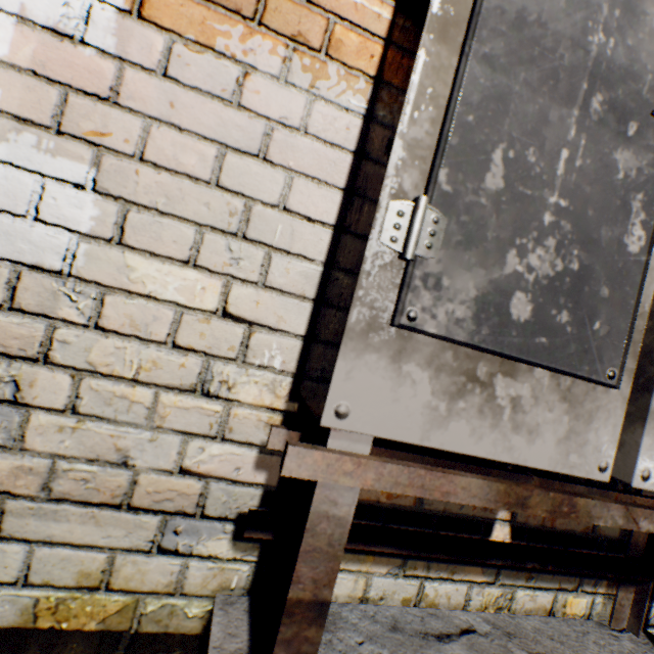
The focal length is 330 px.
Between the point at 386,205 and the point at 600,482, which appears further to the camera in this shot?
the point at 600,482

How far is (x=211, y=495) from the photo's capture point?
2.50 ft

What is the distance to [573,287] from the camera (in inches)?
22.6

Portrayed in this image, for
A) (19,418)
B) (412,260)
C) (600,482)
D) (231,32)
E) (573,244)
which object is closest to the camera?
(412,260)

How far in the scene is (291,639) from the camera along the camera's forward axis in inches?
20.4

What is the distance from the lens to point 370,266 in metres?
0.50

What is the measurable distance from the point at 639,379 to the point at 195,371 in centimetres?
94

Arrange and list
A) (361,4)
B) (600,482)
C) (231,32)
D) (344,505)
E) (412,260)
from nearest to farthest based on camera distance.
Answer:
(412,260)
(344,505)
(231,32)
(361,4)
(600,482)

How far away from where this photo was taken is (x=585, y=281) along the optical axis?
1.90 ft

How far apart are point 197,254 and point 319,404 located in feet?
1.46

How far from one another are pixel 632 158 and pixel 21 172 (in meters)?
1.16

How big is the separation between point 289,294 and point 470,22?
58cm

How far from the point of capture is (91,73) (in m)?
0.67

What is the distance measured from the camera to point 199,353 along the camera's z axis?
743 millimetres

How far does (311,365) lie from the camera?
663mm

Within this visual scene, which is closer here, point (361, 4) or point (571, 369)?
point (571, 369)

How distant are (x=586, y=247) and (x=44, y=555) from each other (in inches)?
48.4

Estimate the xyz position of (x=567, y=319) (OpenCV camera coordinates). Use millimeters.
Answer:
(422, -13, 574)

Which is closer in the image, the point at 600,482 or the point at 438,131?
the point at 438,131

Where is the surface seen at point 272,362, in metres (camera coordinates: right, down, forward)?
(-0.13, 0.08, 0.78)

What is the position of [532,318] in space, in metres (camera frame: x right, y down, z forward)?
(0.35, -0.01, 0.56)

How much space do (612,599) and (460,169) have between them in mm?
1442

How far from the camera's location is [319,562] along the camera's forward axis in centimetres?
52
